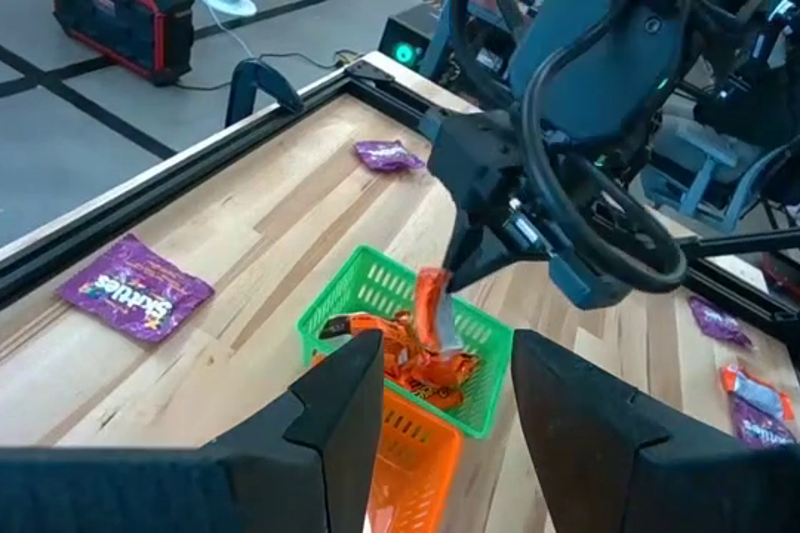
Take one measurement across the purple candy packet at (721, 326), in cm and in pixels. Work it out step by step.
Real span: about 9.4 cm
Edge pixels: (690, 308), (751, 345)
Span in pixels = sqrt((751 - 690)^2 + (345 - 308)^2) = 71 px
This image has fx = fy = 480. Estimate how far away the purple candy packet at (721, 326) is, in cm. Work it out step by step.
Distance from the camera = focal length * real span / span in pixels = 480 * 9.4 / 71 = 63.5 cm
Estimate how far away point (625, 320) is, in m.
0.571
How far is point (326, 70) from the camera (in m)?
2.618
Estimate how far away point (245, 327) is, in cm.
37.8
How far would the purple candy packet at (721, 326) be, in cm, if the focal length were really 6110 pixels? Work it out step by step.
Distance from the camera = focal length * real span / span in pixels = 6110 * 9.4 / 71 = 808.9 cm
